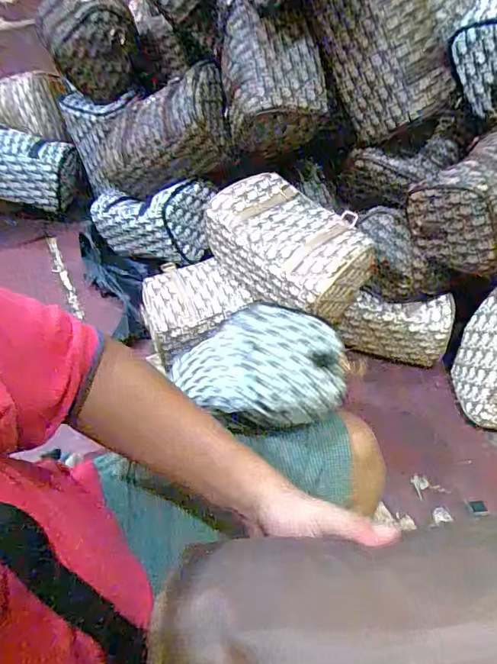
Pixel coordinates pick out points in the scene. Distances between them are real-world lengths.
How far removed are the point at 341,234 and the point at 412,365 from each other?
25.4cm

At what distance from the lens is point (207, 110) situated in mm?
749

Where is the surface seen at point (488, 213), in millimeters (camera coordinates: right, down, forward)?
(286, -141, 582)

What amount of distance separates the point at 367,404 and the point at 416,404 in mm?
83

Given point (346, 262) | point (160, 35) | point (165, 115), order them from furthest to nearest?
1. point (160, 35)
2. point (165, 115)
3. point (346, 262)

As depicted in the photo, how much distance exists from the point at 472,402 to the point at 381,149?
0.408 m

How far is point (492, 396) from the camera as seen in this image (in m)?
0.697

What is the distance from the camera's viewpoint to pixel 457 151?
2.394 ft

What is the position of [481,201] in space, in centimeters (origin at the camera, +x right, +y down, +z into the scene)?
(27.7, -15.4, 58.1)

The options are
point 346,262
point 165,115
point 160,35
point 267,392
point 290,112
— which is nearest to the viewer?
point 267,392

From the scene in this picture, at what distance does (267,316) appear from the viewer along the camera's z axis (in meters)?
0.534

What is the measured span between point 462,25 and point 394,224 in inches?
10.42

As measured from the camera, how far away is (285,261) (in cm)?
66.3

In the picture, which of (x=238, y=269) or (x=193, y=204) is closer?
(x=238, y=269)

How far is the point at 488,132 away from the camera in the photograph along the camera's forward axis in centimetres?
69.4

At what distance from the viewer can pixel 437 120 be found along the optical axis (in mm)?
708

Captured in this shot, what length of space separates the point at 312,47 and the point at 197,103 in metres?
0.187

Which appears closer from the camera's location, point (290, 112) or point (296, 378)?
point (296, 378)

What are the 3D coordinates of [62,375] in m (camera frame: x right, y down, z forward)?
(-0.162, 0.038, 0.428)

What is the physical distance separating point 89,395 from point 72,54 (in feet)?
2.569

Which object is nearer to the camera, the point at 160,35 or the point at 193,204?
the point at 193,204

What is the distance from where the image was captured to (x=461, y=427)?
757 mm

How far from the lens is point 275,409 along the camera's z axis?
494 mm
